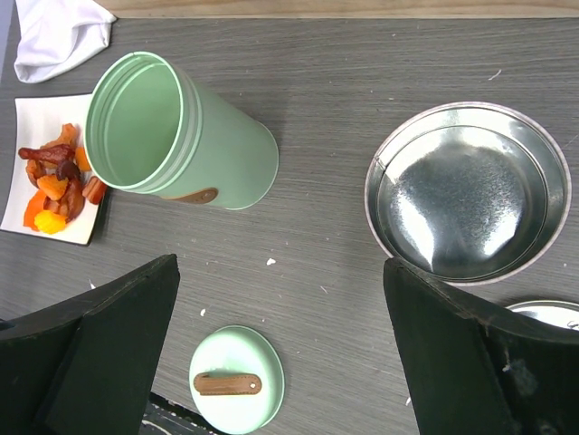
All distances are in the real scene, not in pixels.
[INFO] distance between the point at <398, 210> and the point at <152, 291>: 256 millimeters
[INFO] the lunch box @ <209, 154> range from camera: 281 millimeters
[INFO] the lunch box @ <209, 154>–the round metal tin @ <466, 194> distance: 219 millimeters
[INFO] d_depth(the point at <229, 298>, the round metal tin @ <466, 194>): 97 millimeters
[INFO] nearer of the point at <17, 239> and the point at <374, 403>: the point at <374, 403>
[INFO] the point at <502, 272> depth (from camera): 253 millimeters
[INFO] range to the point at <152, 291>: 121 millimeters
